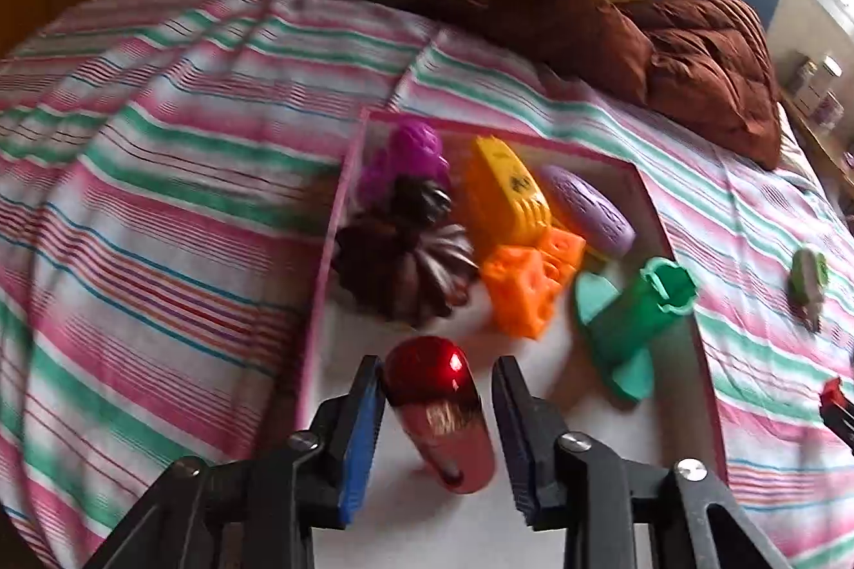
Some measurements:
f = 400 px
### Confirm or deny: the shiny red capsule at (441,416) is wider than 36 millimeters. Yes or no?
no

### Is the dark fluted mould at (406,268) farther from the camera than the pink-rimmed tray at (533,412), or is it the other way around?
the dark fluted mould

